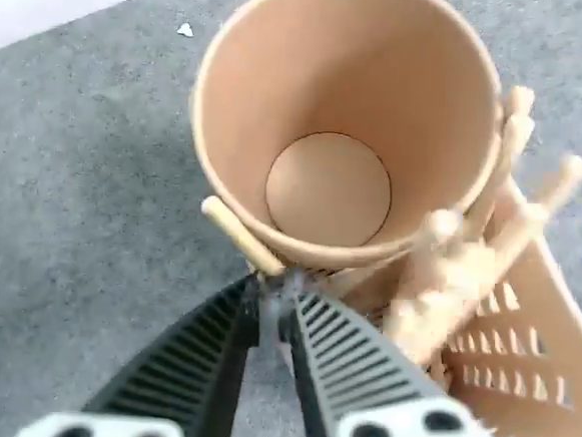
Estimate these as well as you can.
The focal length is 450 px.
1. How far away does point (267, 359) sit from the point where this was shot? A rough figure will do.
About 22 centimeters.
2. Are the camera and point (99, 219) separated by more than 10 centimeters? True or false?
True.
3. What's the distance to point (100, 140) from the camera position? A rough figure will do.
About 24 centimeters.
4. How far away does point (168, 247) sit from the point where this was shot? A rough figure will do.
About 23 centimeters.
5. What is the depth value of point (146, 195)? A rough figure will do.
About 23 centimeters.
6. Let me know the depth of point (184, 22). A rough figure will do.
About 24 centimeters.
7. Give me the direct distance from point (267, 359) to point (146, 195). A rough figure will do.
About 10 centimeters.
